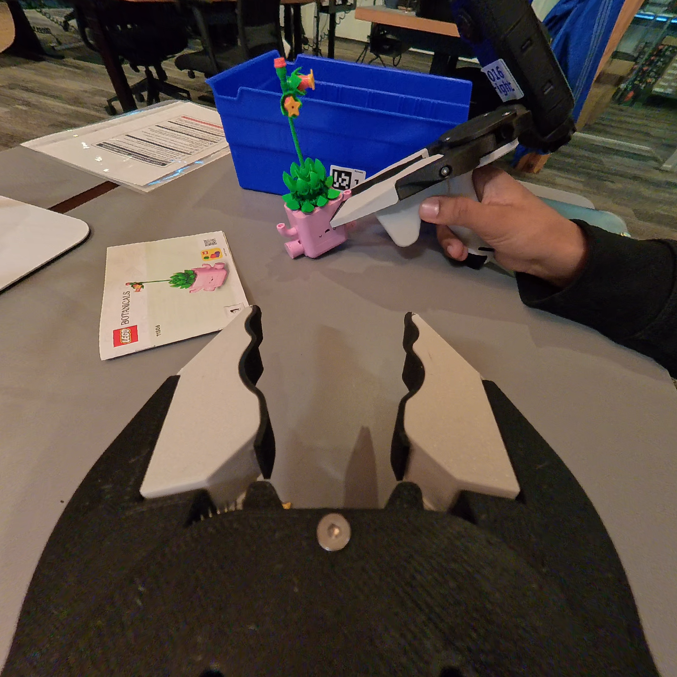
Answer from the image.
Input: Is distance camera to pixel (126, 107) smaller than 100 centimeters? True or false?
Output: False
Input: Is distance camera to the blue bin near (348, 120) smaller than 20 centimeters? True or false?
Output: False
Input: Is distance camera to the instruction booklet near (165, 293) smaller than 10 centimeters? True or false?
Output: False
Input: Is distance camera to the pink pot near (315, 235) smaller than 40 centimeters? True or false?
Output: True
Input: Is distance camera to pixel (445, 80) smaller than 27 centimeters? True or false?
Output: False
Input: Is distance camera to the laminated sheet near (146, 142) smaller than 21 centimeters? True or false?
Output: False
